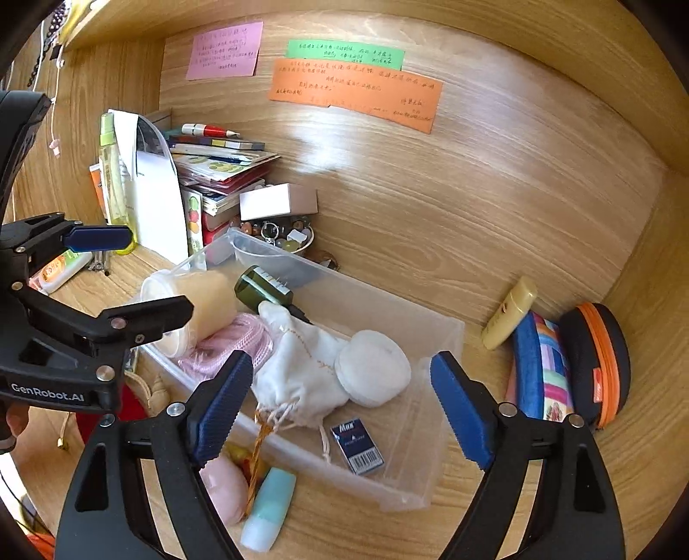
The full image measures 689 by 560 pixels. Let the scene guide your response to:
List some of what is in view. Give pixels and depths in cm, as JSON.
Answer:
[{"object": "yellow tube", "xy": [510, 312], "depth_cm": 26.6}, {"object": "white round jar", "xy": [373, 366], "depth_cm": 21.5}, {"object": "white drawstring pouch", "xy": [302, 366], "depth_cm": 18.8}, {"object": "blue patchwork pouch", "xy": [541, 371], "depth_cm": 20.6}, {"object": "small blue box", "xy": [358, 446], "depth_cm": 18.4}, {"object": "dark green bottle", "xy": [265, 291], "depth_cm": 25.2}]

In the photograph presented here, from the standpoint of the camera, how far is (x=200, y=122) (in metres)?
0.32

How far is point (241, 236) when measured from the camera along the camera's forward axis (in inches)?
10.57

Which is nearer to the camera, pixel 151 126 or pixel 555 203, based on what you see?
pixel 151 126

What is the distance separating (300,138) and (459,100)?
0.20 meters

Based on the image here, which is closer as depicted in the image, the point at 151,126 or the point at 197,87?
the point at 151,126

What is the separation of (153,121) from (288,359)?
1.388 feet

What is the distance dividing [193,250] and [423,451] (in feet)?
1.09

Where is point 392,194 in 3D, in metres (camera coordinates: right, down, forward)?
(0.062, -0.109, 0.298)

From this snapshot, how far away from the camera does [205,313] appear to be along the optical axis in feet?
0.58

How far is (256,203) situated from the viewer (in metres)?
0.29

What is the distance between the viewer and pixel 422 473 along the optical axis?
127mm

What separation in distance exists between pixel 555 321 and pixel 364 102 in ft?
1.25

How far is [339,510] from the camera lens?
0.15 metres

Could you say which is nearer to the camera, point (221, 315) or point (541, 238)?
point (221, 315)

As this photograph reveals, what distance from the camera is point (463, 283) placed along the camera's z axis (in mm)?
323

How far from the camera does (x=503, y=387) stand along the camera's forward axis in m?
0.26

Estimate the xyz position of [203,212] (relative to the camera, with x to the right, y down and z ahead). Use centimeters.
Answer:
(-16.2, -8.7, 27.6)
